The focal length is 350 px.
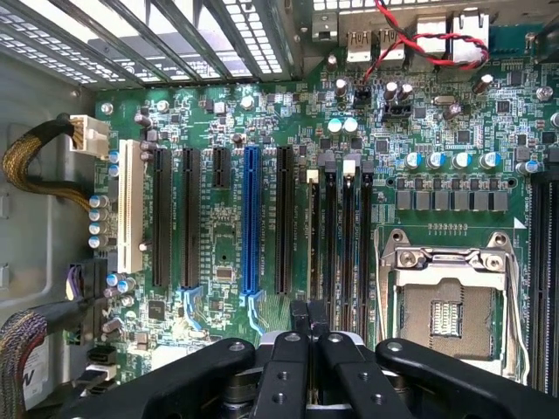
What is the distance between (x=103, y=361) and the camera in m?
0.231

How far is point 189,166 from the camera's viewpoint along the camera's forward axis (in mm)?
216

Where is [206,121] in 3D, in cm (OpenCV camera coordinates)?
(-4.7, -6.0, 22.4)

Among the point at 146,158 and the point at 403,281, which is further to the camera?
the point at 146,158

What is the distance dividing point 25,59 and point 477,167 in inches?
10.23

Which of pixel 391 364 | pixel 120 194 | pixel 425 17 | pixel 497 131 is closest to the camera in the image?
pixel 391 364

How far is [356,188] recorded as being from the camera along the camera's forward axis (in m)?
0.206

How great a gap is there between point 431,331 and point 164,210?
0.589 feet

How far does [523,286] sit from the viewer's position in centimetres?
19.1

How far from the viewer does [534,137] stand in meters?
0.191

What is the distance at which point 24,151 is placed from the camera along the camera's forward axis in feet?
0.555

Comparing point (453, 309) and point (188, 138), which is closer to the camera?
point (453, 309)

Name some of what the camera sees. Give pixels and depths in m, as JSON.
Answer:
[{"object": "thin strip", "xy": [314, 236], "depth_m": 0.209}, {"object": "open CPU socket", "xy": [445, 305], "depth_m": 0.196}]

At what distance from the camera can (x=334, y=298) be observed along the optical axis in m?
0.207

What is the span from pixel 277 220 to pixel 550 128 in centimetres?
16.2

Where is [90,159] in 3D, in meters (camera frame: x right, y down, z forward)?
(-0.130, -0.037, 0.236)

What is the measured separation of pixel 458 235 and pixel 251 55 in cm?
15.2

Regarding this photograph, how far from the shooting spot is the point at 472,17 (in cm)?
16.8
